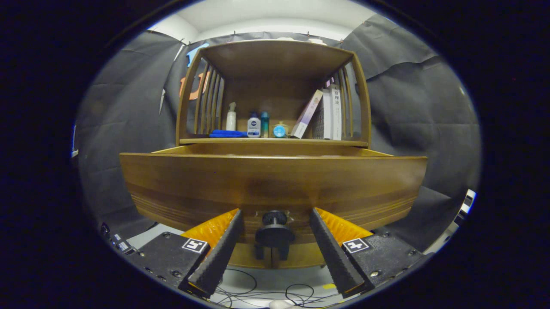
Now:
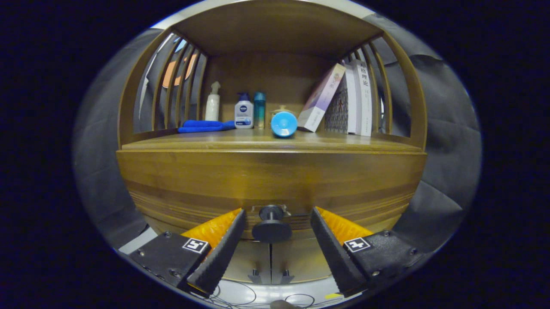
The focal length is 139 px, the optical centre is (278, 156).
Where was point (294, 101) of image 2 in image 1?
[289, 118]
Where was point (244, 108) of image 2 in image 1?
[254, 123]
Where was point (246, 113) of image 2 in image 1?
[255, 127]
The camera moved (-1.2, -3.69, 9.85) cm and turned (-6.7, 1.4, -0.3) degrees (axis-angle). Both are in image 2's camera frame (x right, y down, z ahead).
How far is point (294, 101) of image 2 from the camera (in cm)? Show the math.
Match in image 1: (289, 118)
Lens distortion: too large to triangulate
Depth by eye ~ 51.2 cm
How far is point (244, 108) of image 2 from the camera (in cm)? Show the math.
Match in image 1: (254, 123)
Lens distortion: too large to triangulate
Depth by eye ~ 45.5 cm
